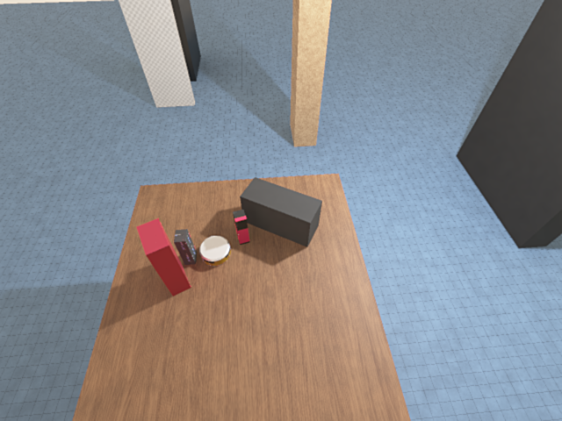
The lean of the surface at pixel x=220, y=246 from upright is 90 deg.
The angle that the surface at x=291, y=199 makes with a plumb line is 90 deg.
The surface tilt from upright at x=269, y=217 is 0 deg.
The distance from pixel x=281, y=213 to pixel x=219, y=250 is 0.202 m.
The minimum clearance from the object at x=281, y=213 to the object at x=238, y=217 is 0.034 m.
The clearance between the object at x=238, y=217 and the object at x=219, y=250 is 0.030 m.
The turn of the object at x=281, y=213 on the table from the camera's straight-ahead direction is 64 deg.
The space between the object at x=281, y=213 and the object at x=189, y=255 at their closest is 0.170 m.
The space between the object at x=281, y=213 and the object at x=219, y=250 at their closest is 0.094 m.
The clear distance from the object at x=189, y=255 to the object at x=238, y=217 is 0.125 m.
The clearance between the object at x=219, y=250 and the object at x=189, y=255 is 0.014 m.
